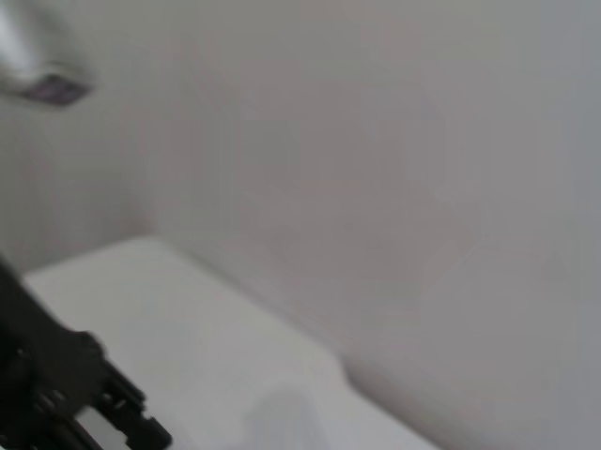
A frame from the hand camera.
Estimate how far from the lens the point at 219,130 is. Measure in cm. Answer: ~57.3 centimeters
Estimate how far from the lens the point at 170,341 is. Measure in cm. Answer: ~58.6 centimeters
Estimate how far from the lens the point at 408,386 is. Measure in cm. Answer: ~48.5 centimeters
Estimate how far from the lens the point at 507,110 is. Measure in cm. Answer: ~33.1 centimeters
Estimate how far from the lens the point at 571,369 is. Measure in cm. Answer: ~36.5 centimeters
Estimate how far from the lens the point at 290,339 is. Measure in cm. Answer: ~57.9 centimeters
